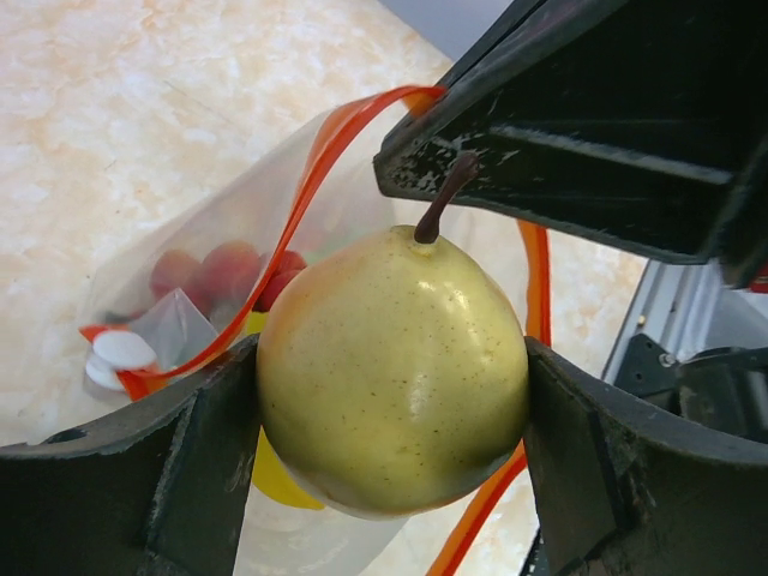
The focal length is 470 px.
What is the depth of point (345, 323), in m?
0.11
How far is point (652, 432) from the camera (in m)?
0.08
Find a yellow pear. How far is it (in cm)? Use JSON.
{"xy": [395, 369], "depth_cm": 10.4}
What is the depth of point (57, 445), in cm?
6.8
